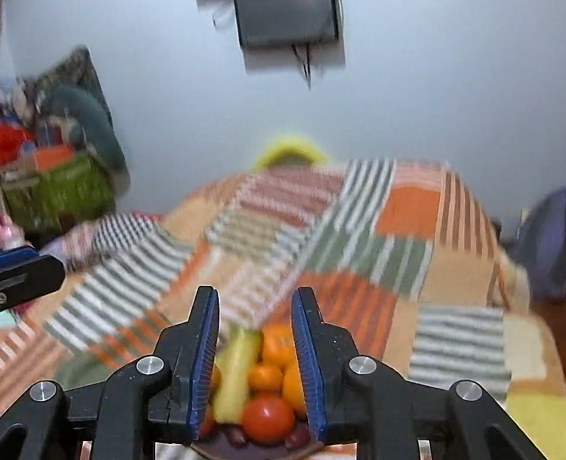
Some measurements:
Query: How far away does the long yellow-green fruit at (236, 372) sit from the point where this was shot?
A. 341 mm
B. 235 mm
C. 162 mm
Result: A.
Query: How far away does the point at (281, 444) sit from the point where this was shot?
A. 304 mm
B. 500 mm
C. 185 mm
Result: A.
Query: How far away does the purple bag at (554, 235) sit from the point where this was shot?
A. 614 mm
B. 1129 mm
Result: B.
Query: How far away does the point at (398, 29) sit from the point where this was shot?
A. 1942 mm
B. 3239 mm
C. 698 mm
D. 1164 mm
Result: D.
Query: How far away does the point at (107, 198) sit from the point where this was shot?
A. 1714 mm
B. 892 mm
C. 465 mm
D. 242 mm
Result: A.
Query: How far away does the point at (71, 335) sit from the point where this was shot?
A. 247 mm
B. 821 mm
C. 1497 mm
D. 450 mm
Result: D.
